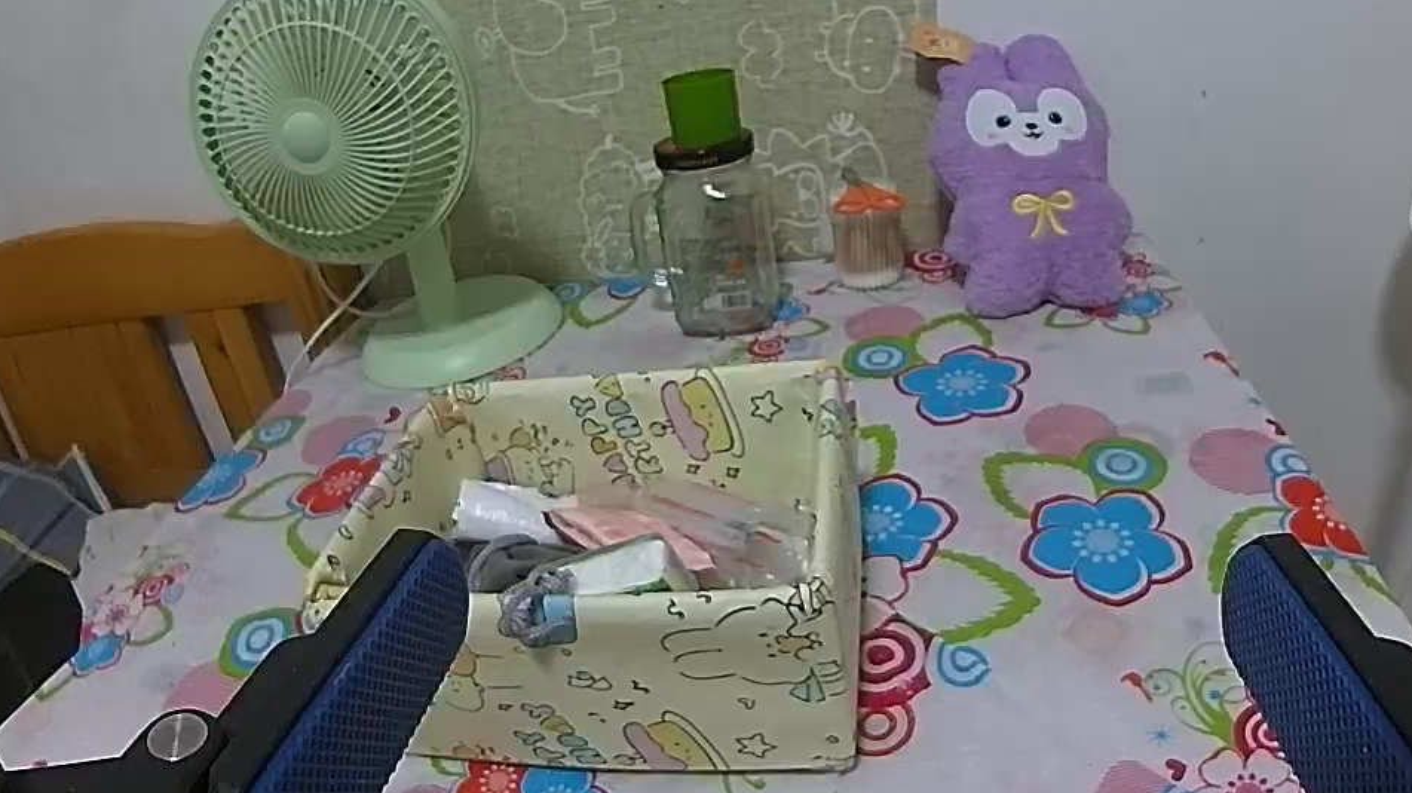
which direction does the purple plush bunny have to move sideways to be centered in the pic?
left
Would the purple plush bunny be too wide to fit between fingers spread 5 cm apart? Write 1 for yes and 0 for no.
1
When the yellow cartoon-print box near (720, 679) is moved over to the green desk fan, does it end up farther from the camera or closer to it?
farther
